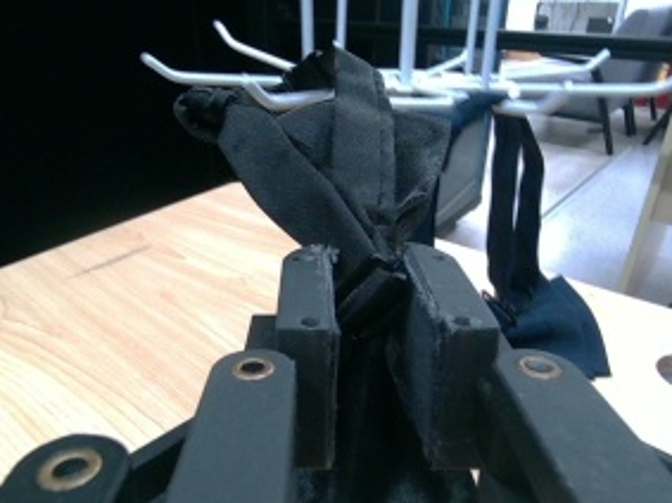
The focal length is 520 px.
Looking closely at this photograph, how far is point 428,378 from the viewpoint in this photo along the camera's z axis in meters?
0.081

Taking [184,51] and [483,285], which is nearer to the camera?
[483,285]

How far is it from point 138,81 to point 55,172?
28.6 centimetres

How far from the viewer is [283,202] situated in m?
0.117

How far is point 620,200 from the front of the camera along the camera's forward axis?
7.636ft

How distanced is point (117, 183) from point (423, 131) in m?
1.227

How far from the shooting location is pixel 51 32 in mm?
1010

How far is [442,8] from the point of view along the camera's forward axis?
140.8cm

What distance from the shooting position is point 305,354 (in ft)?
0.250

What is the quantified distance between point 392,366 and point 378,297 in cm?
1.4

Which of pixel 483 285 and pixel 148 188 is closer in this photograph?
pixel 483 285

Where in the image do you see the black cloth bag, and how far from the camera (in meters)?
(357, 157), 0.120 meters

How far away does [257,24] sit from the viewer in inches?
54.21

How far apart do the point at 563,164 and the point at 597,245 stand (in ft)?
3.259

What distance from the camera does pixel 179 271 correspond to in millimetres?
484

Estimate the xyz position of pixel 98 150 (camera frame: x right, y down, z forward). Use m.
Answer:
(-0.539, -0.228, 1.157)

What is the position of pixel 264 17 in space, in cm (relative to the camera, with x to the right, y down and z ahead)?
(-18.7, -61.2, 135.7)
